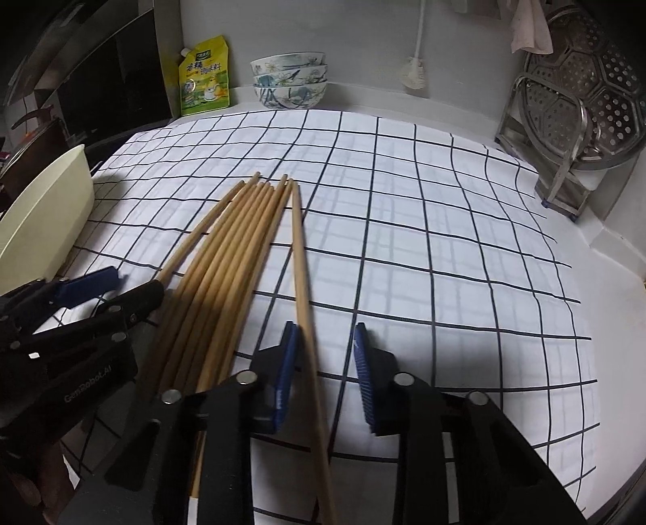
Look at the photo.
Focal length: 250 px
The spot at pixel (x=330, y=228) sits 6.9 inches from the camera.
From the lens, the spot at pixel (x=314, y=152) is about 9.6 inches away.
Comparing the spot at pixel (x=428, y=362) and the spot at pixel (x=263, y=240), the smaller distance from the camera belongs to the spot at pixel (x=428, y=362).
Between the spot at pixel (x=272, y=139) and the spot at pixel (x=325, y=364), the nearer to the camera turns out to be the spot at pixel (x=325, y=364).
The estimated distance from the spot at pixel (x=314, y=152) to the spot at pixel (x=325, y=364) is 8.5 inches.
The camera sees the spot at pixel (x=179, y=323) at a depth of 4.9 inches.
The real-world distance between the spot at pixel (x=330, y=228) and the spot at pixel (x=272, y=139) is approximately 6.8 inches.
